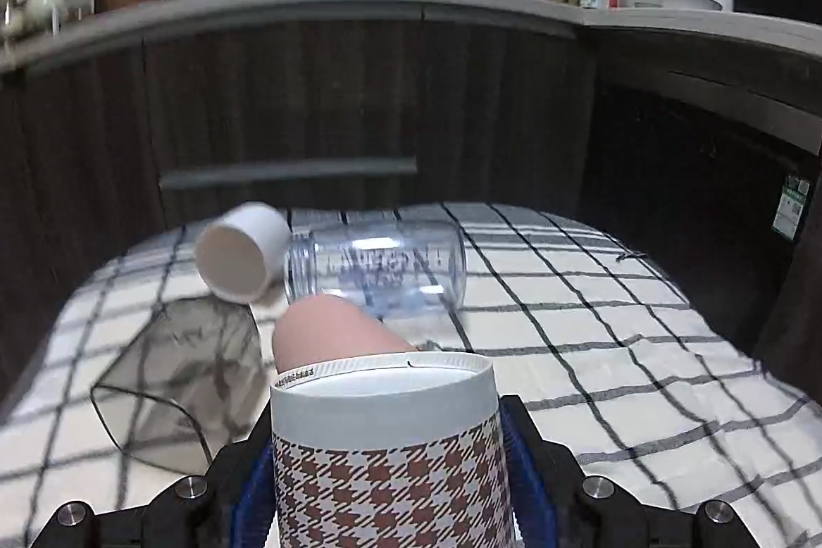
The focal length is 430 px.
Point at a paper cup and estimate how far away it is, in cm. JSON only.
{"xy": [389, 448], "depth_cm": 7.4}
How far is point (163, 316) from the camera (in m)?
0.230
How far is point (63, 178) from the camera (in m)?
0.814
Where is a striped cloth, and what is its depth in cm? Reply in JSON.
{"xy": [619, 371], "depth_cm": 27.5}
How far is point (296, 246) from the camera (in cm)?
30.1
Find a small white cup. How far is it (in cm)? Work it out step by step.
Pixel: (240, 251)
Edge pixels: (223, 215), (267, 288)
Size in the image = √((267 - 223)² + (288 - 215)²) = 85 px
True size ≈ 6.7 cm
Distance from the camera = focal length · true size / size in the image = 430 · 6.7 / 85 = 33.9 cm
